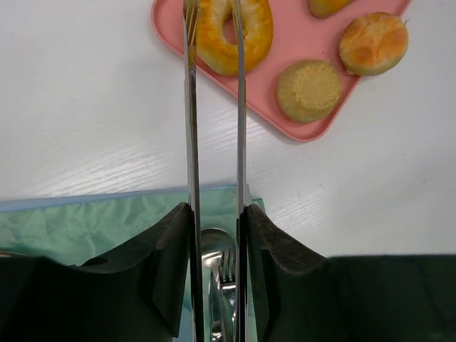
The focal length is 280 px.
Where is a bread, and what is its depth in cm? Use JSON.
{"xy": [374, 42], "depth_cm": 27.3}
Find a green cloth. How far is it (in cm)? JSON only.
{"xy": [73, 233], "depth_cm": 26.3}
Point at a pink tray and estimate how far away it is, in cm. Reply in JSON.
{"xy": [303, 35], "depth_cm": 30.5}
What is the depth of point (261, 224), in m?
0.11
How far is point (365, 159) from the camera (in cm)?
32.6
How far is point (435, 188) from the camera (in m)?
0.34
